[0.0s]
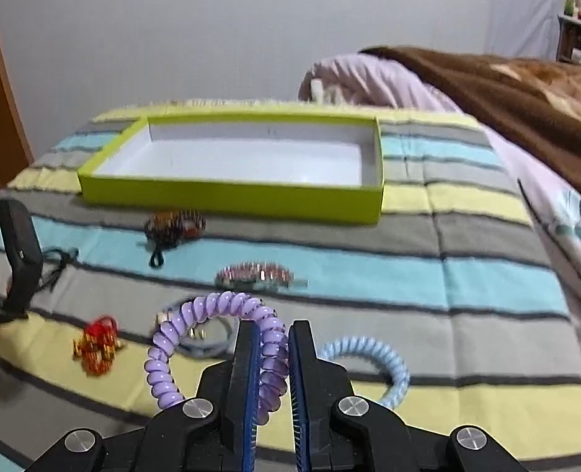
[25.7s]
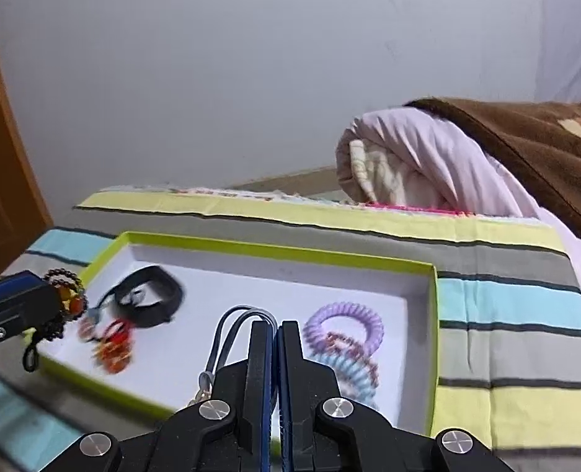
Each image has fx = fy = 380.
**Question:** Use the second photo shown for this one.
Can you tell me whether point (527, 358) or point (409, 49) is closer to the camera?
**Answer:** Point (527, 358)

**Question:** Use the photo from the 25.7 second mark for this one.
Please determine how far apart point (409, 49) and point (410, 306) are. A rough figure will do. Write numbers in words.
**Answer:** One hundred twenty-four centimetres

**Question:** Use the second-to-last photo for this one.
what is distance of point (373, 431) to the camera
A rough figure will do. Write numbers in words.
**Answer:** Seven centimetres

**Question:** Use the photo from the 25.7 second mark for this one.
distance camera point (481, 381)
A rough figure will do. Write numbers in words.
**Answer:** Twenty-two centimetres

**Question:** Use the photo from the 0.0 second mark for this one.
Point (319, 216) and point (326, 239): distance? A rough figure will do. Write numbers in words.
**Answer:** Two centimetres

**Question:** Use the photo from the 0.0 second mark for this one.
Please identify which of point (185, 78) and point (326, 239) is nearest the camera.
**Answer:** Point (326, 239)

